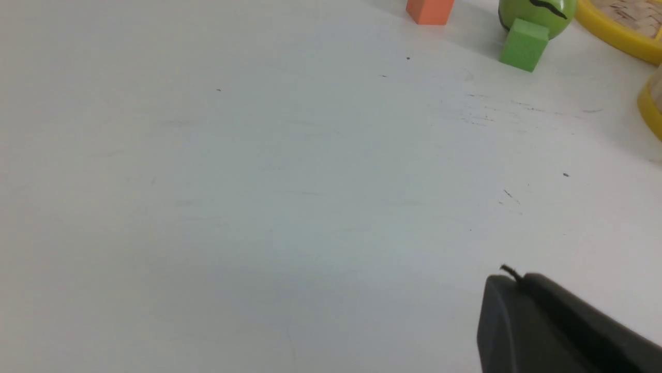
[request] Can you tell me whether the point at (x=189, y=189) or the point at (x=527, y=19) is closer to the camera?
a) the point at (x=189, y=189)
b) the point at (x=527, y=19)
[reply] a) the point at (x=189, y=189)
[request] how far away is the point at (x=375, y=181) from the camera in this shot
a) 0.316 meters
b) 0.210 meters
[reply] a) 0.316 meters
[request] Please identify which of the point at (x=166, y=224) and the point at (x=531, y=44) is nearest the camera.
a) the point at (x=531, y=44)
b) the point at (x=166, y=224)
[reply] b) the point at (x=166, y=224)
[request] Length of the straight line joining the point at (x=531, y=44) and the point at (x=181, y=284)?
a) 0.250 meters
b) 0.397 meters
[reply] b) 0.397 meters
